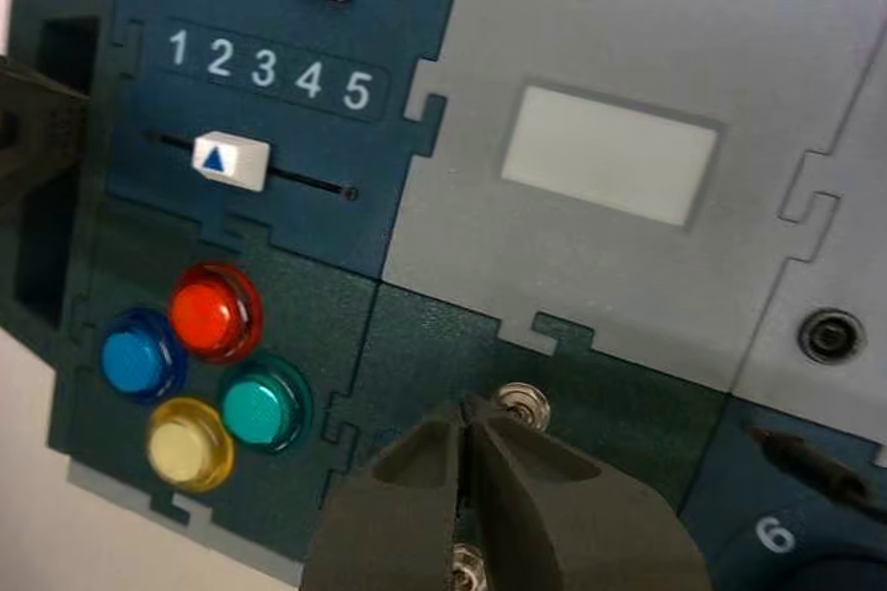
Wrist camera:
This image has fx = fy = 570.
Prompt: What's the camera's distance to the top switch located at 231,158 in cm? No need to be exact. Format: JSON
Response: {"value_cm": 16}

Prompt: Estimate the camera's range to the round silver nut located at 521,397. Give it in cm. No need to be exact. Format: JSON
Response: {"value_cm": 16}

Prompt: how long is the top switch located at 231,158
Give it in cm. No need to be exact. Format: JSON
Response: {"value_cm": 2}

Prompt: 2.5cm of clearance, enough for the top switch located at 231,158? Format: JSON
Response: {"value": true}

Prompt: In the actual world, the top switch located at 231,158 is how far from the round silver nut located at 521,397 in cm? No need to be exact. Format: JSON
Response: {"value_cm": 10}

